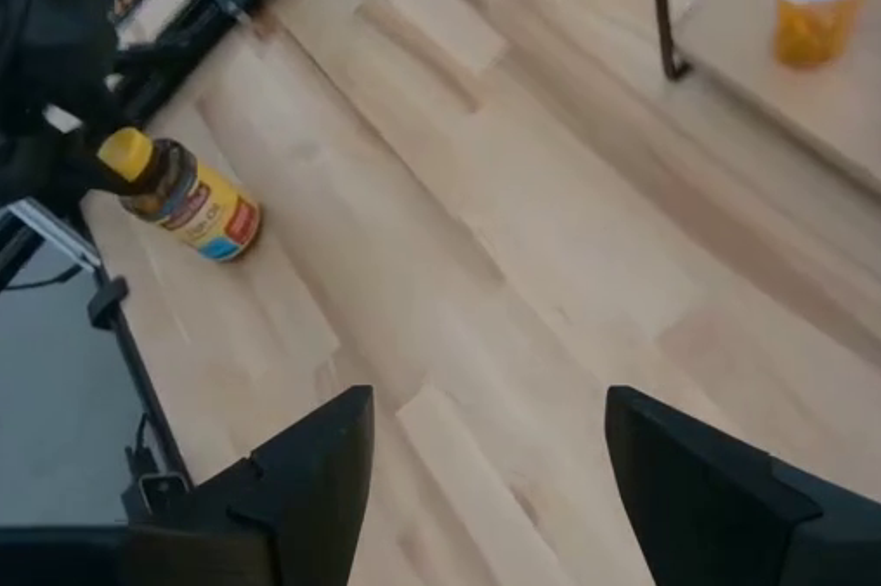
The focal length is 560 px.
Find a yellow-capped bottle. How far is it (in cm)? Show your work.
Pixel: (195, 203)
Endpoints: (156, 224), (197, 162)
Size in pixels = √((197 − 156)² + (224 − 162)²) = 74 px
True size ≈ 6.4 cm
Distance = focal length × true size ÷ size in pixels = 560 × 6.4 ÷ 74 = 48.4 cm
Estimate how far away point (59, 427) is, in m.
2.019
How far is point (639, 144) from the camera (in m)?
0.405
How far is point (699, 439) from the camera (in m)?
0.080
